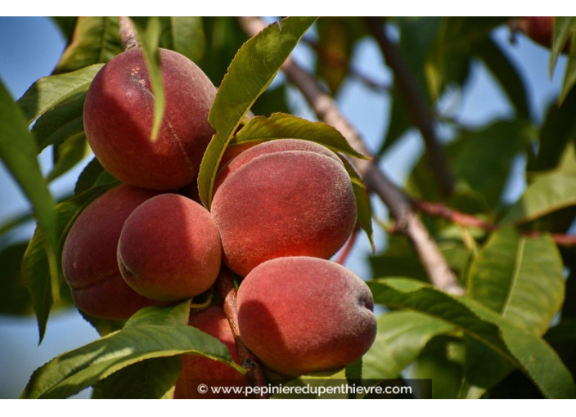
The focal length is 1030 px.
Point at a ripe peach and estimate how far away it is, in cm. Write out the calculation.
Location: (282, 204)
Edge pixels: (217, 224), (351, 186)
Apparent size = sqrt((351 - 217)**2 + (224 - 186)**2) = 139 px
Actual size ~ 6.6 cm
Depth = focal length * actual size / apparent size = 1030 * 6.6 / 139 = 48.9 cm
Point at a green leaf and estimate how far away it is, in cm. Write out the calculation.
Location: (124, 351)
Edge pixels: (26, 386), (200, 330)
Apparent size = sqrt((200 - 26)**2 + (386 - 330)**2) = 183 px
Actual size ~ 8.1 cm
Depth = focal length * actual size / apparent size = 1030 * 8.1 / 183 = 45.6 cm
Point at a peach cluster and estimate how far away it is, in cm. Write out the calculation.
Location: (236, 230)
Edge pixels: (84, 108), (359, 356)
Apparent size = sqrt((359 - 84)**2 + (356 - 108)**2) = 370 px
Actual size ~ 17.6 cm
Depth = focal length * actual size / apparent size = 1030 * 17.6 / 370 = 49.0 cm
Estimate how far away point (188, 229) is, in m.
0.482
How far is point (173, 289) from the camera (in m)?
0.482
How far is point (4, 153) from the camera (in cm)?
40.0
